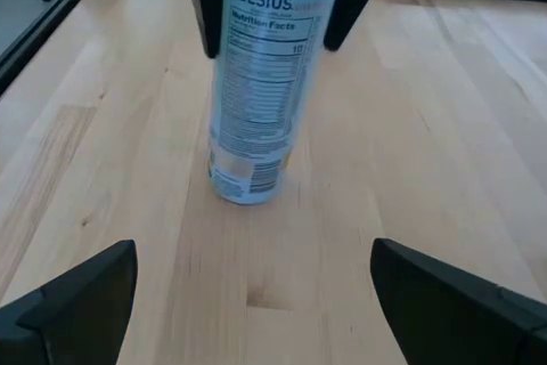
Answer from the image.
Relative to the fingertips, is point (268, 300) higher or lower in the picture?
lower
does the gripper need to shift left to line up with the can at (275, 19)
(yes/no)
no
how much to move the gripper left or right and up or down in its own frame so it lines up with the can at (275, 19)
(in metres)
right by 0.01 metres, up by 0.07 metres
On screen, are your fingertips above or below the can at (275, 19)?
below
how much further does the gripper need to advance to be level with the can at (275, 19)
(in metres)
0.09 metres
